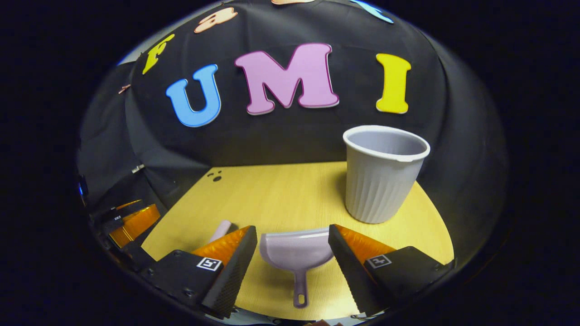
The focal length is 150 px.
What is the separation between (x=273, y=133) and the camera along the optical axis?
0.58 metres

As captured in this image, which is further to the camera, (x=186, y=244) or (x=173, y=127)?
(x=173, y=127)

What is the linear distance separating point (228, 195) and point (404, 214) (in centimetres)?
66.1

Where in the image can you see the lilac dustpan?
[297,253]

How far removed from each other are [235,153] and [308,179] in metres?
0.37

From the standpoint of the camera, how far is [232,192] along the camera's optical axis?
0.56 metres

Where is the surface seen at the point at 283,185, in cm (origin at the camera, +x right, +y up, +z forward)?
(-2.9, -8.4, 56.9)

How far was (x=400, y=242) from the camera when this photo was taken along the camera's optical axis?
0.26 m

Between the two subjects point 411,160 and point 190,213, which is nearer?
point 411,160

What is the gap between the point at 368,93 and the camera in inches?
15.75

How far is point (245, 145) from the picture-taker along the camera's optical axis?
62.7 cm

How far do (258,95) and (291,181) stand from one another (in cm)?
39.8

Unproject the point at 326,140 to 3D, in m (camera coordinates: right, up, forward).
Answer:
(0.151, 0.125, 0.581)

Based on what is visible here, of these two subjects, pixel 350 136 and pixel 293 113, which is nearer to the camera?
pixel 350 136

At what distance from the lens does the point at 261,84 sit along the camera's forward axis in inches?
16.51

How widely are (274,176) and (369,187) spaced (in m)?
0.42

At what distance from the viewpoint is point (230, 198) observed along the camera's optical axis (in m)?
0.53

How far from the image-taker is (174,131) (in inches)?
21.91

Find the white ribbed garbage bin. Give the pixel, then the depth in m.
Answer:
(381, 174), 0.242 m
